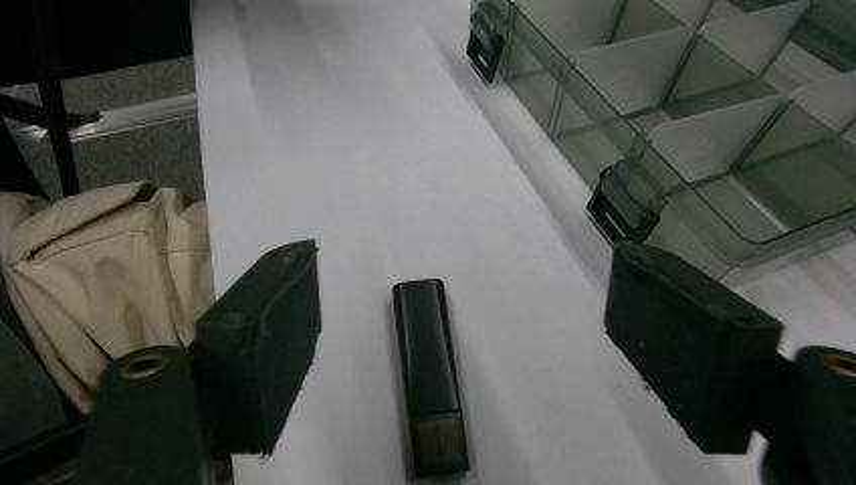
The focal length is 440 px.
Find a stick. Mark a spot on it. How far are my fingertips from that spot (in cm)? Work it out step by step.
Where the fingertips would meet: pixel (461, 267), depth ≈ 11.2 cm
Stick: pixel (431, 372), depth ≈ 13.6 cm
Forward = object depth - fingertip depth = 13.6 - 11.2 = 2.4 cm
Right of the fingertips ≈ -0.8 cm
Down from the fingertips ≈ 3.4 cm
Total distance = √(forward² + right² + down²) = √(2.4² + (-0.8)² + 3.4²) = 4.2 cm
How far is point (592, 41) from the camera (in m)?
0.23
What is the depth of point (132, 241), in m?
0.24
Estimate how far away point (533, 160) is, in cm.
20.1
